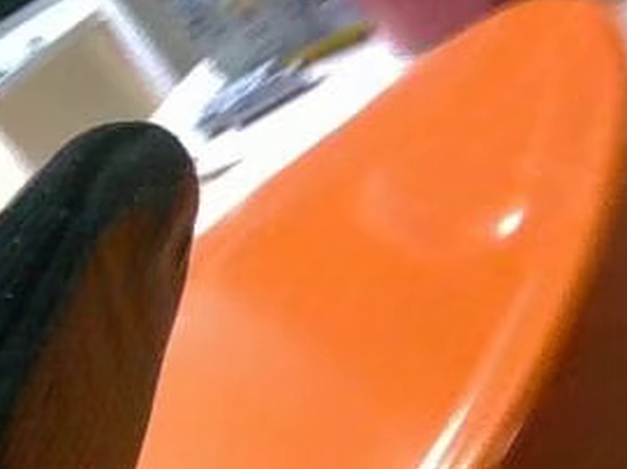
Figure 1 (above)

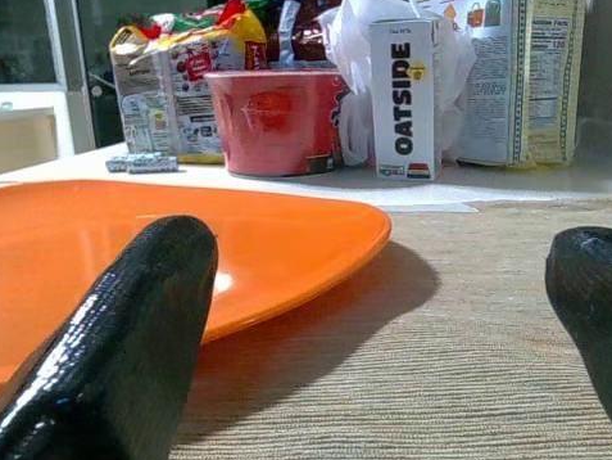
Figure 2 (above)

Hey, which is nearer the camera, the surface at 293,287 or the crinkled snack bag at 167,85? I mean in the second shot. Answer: the surface at 293,287
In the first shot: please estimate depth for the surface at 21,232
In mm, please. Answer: I'd say 76 mm.
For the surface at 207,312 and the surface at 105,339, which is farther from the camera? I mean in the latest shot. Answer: The surface at 207,312 is the farther one.
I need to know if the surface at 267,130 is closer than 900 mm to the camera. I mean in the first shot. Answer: yes
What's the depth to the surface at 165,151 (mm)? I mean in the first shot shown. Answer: 94 mm, roughly.
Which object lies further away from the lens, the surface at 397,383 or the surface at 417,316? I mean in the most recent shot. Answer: The surface at 417,316 sits farther back.
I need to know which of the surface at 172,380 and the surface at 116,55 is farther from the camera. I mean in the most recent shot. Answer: My answer is the surface at 116,55.
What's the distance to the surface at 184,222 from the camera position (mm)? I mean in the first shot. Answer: Close to 97 mm.
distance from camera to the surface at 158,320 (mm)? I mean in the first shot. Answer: That's 92 mm.
